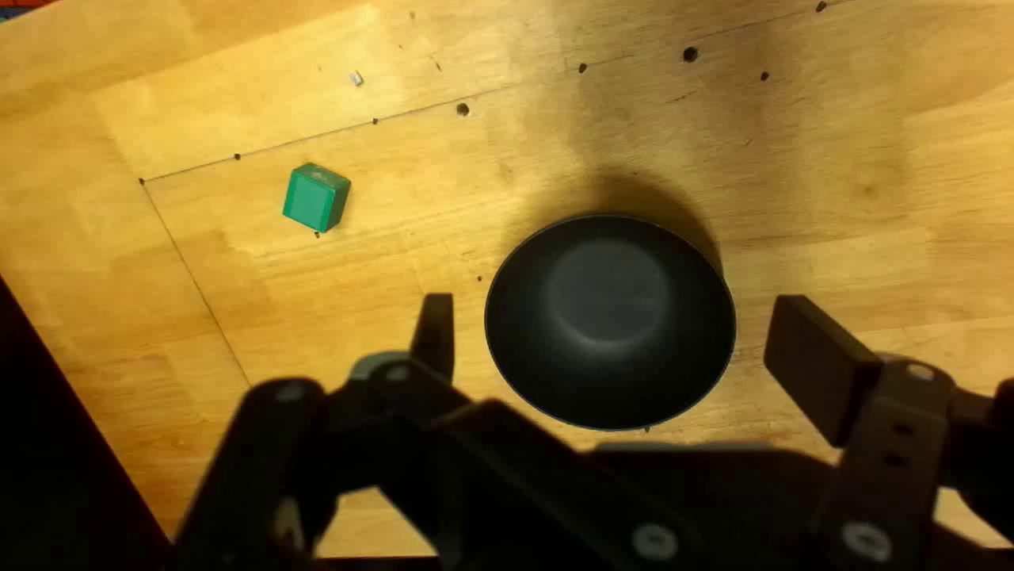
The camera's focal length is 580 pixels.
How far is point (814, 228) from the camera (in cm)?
38.9
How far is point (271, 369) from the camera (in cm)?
54.2
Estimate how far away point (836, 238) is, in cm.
38.9
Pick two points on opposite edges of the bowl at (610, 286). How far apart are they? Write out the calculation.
True size ≈ 16.3 cm
Opposite edges: (488, 292), (731, 353)
Apparent size = √((731 - 488)² + (353 - 292)²) = 251 px
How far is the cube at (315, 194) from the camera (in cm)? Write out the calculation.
True size ≈ 4.7 cm
Opposite edges: (306, 226), (325, 167)
Apparent size = √((325 - 306)² + (226 - 167)²) = 62 px
Distance from the camera = focal length · true size / apparent size = 580 · 4.7 / 62 = 44.0 cm
